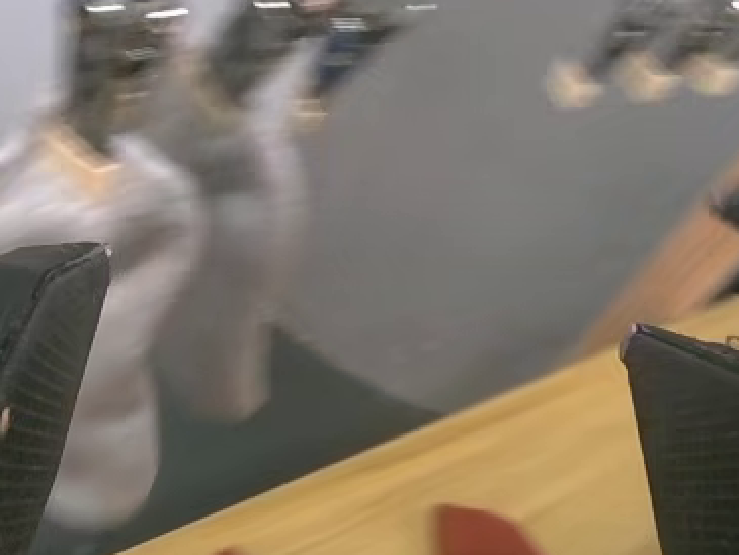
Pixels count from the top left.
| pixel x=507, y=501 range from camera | 39.3cm. |
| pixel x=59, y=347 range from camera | 8.1cm. |
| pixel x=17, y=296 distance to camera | 7.6cm. |
